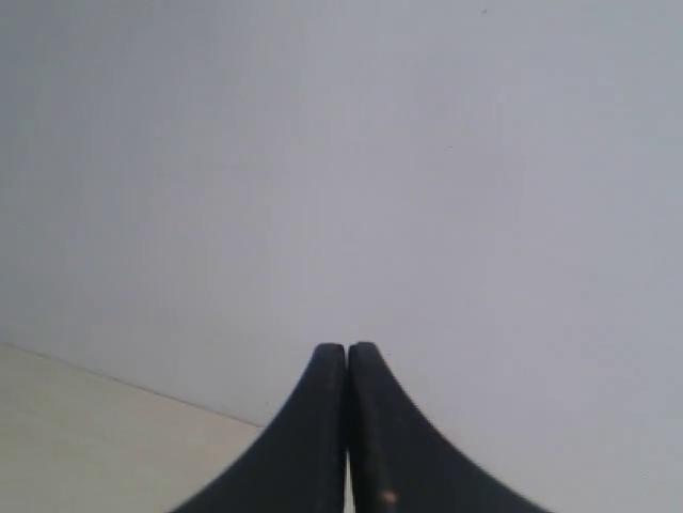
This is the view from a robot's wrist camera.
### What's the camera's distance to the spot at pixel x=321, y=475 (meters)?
Approximately 0.069 meters.

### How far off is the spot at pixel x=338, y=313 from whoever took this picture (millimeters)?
Close to 615 millimeters.

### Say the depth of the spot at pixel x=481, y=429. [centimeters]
59.7 centimeters.

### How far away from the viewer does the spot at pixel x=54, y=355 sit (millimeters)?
886 millimeters or so.

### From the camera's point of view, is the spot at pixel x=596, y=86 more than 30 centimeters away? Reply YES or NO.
YES.

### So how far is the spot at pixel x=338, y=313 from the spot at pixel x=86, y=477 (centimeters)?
Straight line: 38.8 centimeters.

